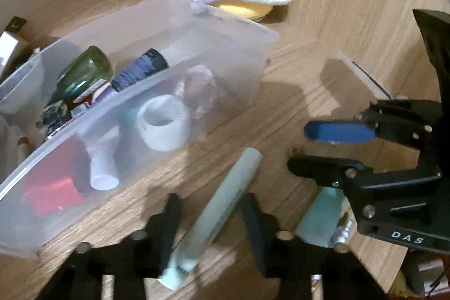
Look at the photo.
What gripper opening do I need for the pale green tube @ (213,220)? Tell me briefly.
0.016 metres wide.
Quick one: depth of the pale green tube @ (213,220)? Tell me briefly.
0.110 metres or so.
